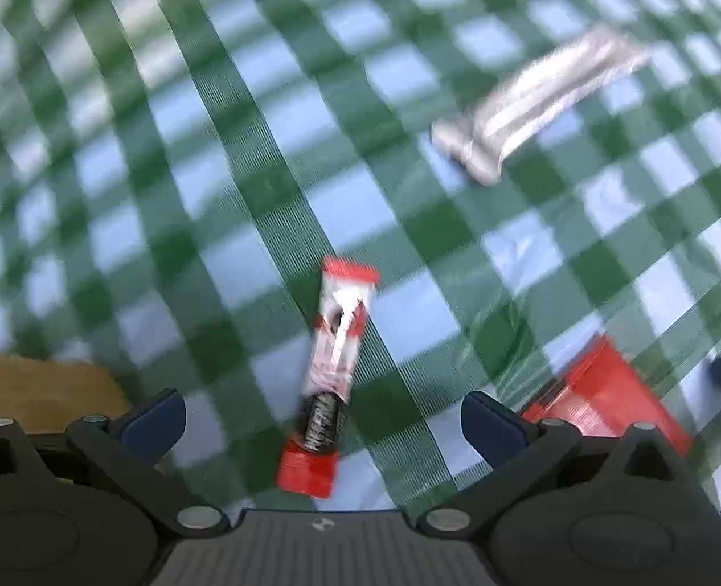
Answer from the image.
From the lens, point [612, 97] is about 18.8 cm away.
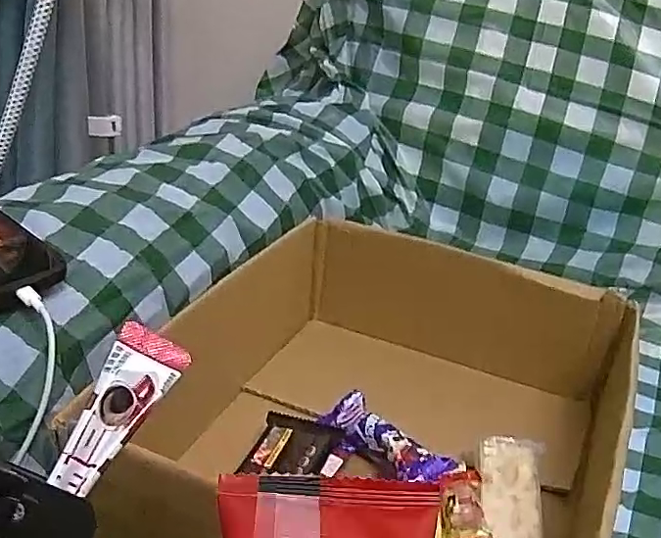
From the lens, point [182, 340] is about 47.2 cm away.
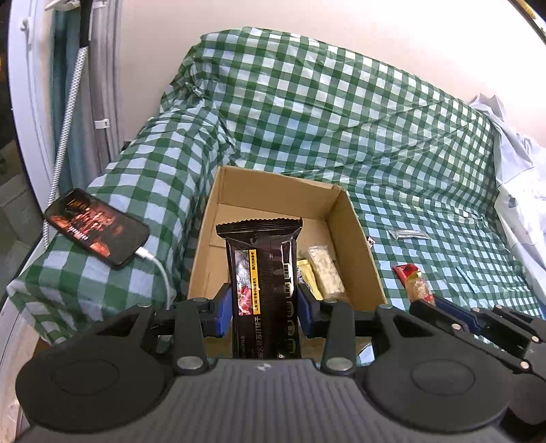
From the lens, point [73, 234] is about 25.5 cm away.
